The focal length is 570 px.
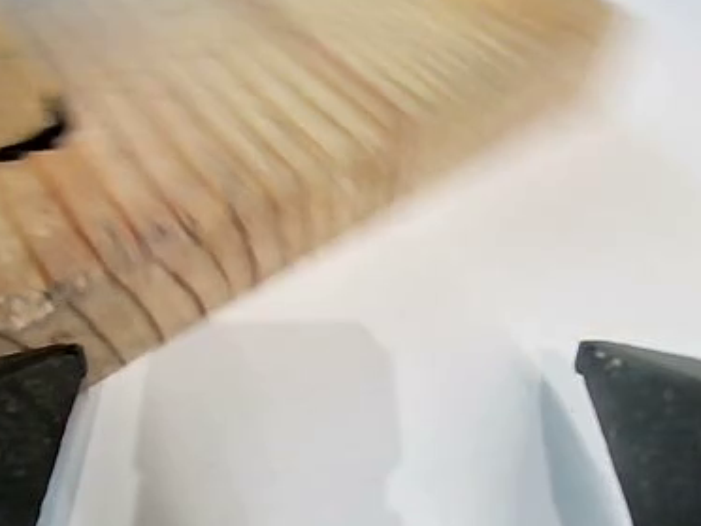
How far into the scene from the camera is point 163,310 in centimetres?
11.1

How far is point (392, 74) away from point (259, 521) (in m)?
0.093

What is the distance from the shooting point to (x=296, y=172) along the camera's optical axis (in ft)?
0.364

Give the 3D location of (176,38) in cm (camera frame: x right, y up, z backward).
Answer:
(-3.9, 5.0, -13.5)

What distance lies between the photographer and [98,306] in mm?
103

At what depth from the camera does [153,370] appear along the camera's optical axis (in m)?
0.114

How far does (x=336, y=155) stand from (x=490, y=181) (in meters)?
0.045

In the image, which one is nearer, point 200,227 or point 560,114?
point 200,227

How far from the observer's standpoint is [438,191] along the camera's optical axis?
13.8 centimetres

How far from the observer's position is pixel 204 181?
0.109m

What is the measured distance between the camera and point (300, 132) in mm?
117

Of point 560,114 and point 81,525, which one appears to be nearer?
point 81,525

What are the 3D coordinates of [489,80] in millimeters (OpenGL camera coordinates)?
(29, 38, -126)

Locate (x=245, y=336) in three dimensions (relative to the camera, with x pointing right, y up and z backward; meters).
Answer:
(-0.022, -0.015, -0.118)

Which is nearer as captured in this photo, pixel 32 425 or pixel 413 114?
pixel 32 425

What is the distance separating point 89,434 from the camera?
0.107m

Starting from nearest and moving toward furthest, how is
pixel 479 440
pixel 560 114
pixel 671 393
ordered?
pixel 671 393, pixel 479 440, pixel 560 114

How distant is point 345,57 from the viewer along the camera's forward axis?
0.424ft

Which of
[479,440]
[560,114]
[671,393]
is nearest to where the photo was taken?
[671,393]

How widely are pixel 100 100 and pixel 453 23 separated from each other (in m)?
0.078

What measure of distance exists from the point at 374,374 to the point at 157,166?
0.189 feet

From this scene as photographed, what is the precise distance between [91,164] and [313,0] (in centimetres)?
6.6

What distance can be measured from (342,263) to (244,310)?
24mm
